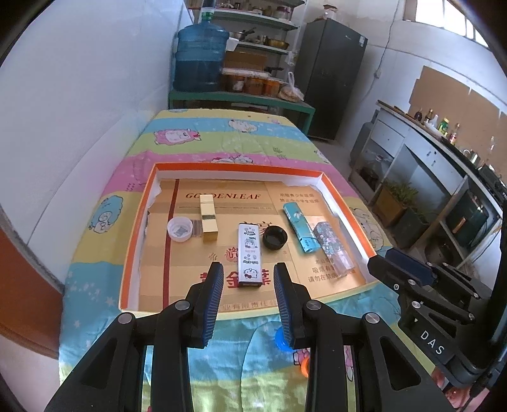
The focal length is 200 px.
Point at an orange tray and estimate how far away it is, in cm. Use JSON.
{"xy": [338, 200], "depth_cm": 30.6}
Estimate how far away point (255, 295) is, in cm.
19.6
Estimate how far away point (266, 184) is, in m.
0.338
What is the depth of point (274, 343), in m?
0.163
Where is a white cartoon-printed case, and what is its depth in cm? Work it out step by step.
Pixel: (249, 255)
Endpoints: (237, 255), (260, 254)
Apparent size = √((260 - 237)² + (255 - 254)²) = 23 px
True size ≈ 2.7 cm
Distance from the camera = focal length × true size / apparent size = 200 × 2.7 / 23 = 23.5 cm
